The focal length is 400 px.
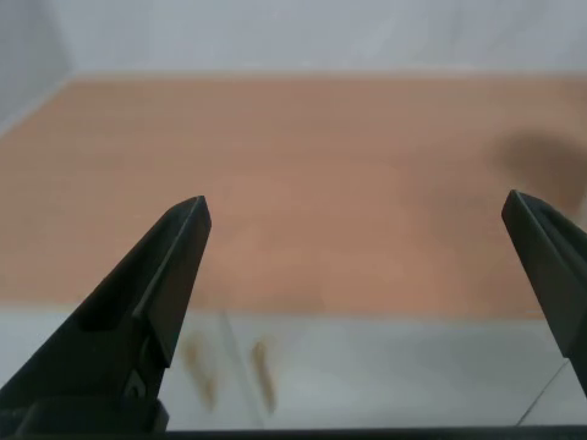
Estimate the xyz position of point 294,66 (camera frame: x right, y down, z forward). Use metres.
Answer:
(0.001, -0.288, 0.749)

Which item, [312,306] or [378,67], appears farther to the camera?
[378,67]

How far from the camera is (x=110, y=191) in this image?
0.510 metres

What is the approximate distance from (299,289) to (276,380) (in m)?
0.144

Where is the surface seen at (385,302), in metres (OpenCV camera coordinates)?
(0.081, 0.072, 0.345)

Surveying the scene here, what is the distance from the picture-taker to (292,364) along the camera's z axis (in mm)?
416

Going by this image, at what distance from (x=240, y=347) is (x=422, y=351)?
0.179 metres

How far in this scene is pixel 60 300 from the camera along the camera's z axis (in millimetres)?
384

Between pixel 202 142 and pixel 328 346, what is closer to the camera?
pixel 328 346

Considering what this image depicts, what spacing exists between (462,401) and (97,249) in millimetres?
447

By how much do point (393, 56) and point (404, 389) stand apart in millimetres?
563

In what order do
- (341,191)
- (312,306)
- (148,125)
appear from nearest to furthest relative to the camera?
(312,306)
(341,191)
(148,125)

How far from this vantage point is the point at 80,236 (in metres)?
0.448

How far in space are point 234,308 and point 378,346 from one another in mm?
142

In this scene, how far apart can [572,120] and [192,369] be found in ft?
2.090

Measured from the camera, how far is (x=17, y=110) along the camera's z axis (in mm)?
678

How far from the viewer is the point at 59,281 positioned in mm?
401

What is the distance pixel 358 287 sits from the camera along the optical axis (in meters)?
0.359

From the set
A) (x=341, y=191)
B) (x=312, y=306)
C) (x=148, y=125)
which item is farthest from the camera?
(x=148, y=125)

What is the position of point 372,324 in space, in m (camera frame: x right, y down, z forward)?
(0.067, 0.090, 0.338)

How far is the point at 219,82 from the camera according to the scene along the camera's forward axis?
0.755 m

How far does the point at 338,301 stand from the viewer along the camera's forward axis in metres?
0.351

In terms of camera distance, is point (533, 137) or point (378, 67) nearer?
point (533, 137)
